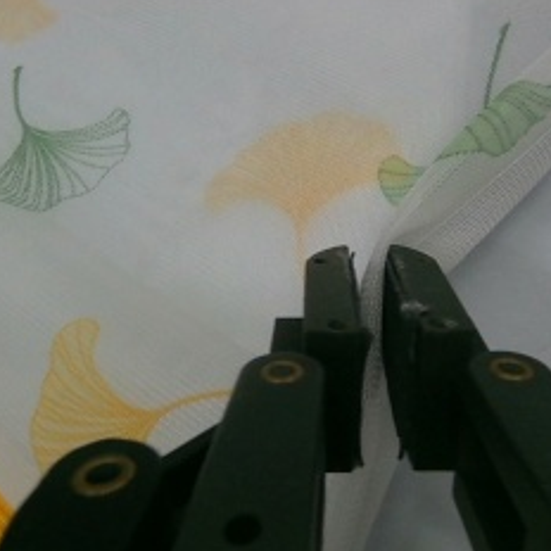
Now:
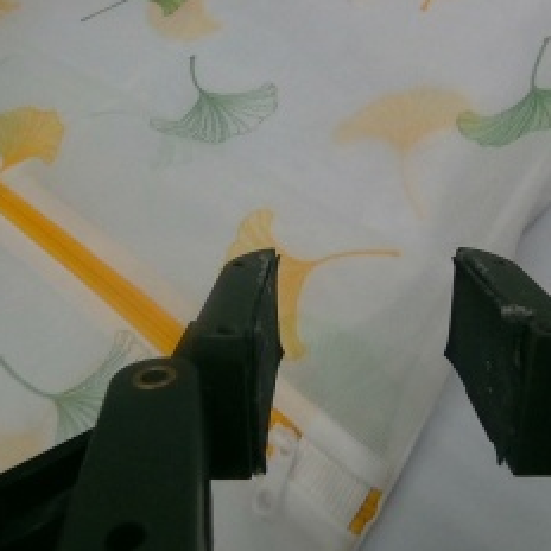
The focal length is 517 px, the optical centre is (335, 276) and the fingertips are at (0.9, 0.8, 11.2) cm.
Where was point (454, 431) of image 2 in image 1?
out of view
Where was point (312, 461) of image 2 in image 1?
out of view
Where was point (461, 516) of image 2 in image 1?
out of view
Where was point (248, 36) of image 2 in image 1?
[93, 34]
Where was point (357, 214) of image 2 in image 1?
[228, 329]
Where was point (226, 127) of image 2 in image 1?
[57, 184]
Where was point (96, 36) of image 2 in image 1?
out of view
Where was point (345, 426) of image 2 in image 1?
out of view
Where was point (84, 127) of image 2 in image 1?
out of view
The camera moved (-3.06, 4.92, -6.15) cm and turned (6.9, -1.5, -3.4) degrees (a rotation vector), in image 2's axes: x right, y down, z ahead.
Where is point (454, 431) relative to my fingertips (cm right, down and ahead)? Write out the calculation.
In image 1: out of view, so can't triangulate
Estimated depth ≈ 14.9 cm
Right of the camera = (x − centre x) × depth / focal length = (454 − 335) × 14.9 / 517 = 3.4 cm
Down from the camera = (y − centre y) × depth / focal length = (431 − 276) × 14.9 / 517 = 4.5 cm
Offset = (right, down, depth) − fingertips = (3.4, 4.5, 14.9) − (0.9, 0.8, 11.2) = (2.5, 3.7, 3.7) cm
If I closed now, would that point be between the fingertips? no
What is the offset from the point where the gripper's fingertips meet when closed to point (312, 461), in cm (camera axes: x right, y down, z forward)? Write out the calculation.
In image 1: out of view, so can't triangulate
Estimated depth ≈ 15.2 cm
Right of the camera = (x − centre x) × depth / focal length = (312 − 335) × 15.2 / 517 = -0.7 cm
Down from the camera = (y − centre y) × depth / focal length = (461 − 276) × 15.2 / 517 = 5.4 cm
Offset = (right, down, depth) − fingertips = (-0.7, 5.4, 15.2) − (0.9, 0.8, 11.2) = (-1.6, 4.6, 4.0) cm
If I closed now, would that point be between the fingertips? no
